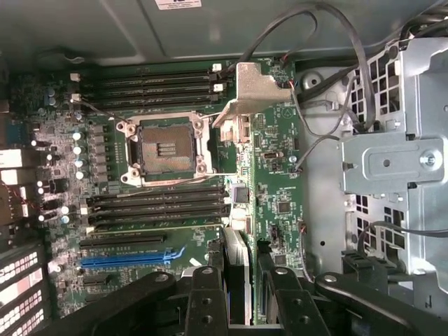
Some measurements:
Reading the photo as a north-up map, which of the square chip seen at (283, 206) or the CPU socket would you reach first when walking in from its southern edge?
the square chip
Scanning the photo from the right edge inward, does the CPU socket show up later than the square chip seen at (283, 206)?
yes
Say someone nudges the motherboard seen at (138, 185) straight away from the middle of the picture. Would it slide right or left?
left
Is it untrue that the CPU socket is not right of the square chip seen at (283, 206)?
no
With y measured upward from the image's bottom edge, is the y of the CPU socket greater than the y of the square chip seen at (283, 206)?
yes
